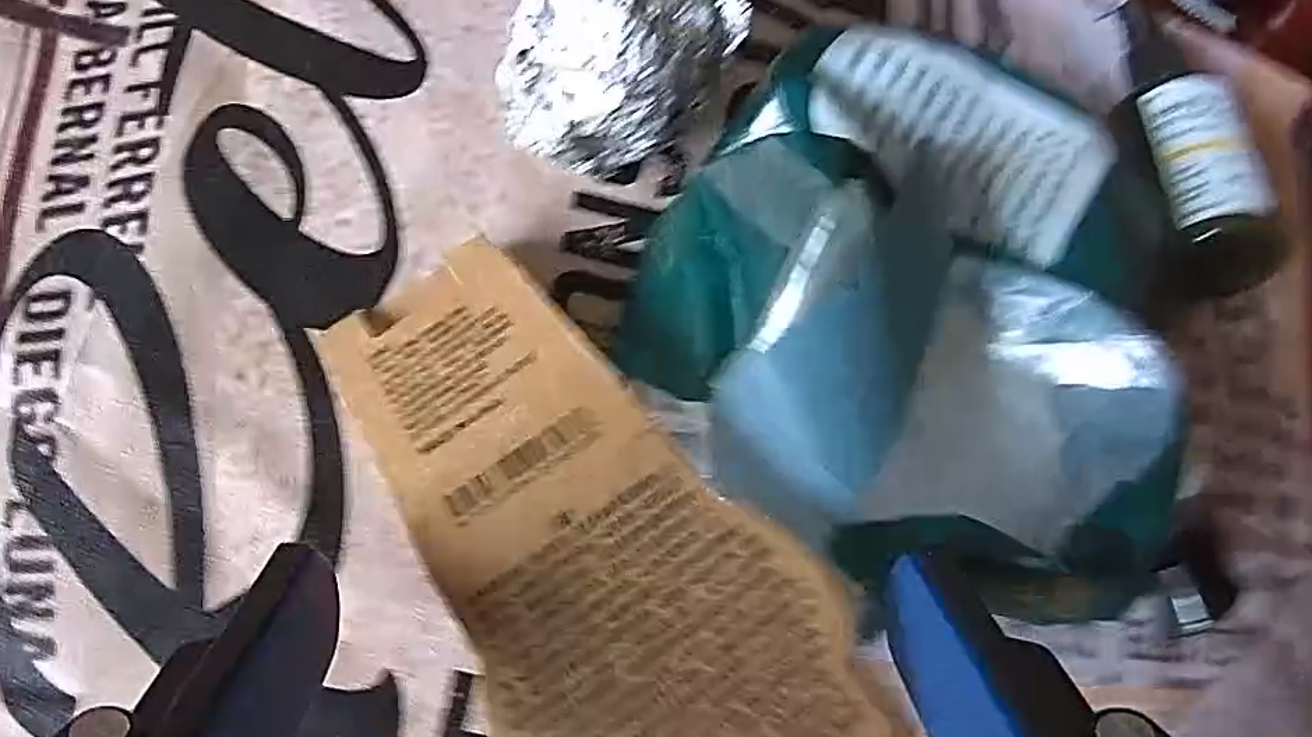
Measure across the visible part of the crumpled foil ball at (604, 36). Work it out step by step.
Actual size ≈ 4.0 cm
Edge pixels: (516, 6), (723, 78)
Size in pixels = sqrt((723 - 516)^2 + (78 - 6)^2) = 219 px
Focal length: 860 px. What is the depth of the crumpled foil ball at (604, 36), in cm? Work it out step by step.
Distance = focal length * actual size / size in pixels = 860 * 4.0 / 219 = 15.7 cm
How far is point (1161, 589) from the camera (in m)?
0.153
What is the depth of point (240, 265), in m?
0.165
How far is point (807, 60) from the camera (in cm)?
16.2
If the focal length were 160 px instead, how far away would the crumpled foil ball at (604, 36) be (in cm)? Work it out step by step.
Distance = focal length * actual size / size in pixels = 160 * 4.0 / 219 = 2.9 cm
